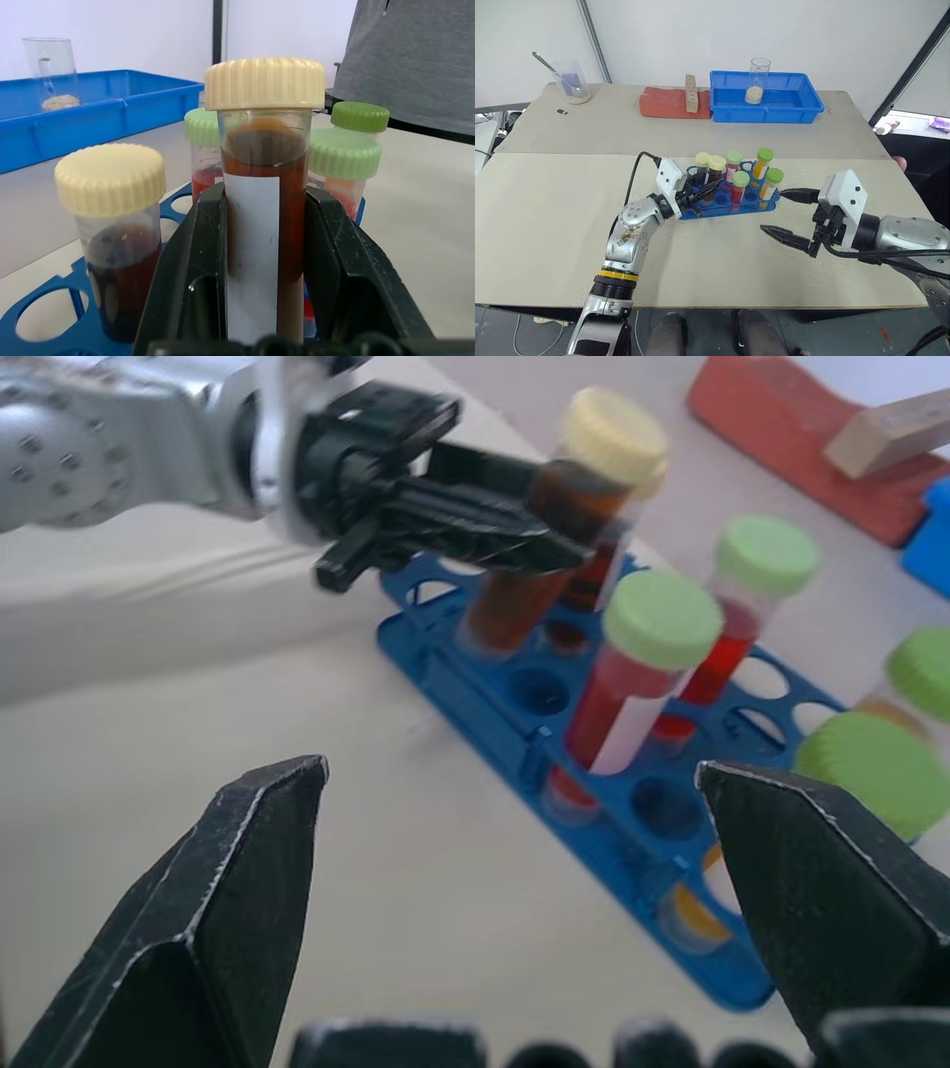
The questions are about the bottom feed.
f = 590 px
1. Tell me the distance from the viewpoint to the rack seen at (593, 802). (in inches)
It's about 9.6in away.
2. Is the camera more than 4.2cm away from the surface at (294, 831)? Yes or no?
Yes.
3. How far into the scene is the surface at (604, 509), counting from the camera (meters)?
The camera is 0.219m from the surface at (604, 509).
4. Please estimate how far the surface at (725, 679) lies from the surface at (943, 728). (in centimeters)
Approximately 7.8cm.
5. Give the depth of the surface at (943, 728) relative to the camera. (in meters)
0.185m or so.
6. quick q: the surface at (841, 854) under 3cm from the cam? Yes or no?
No.
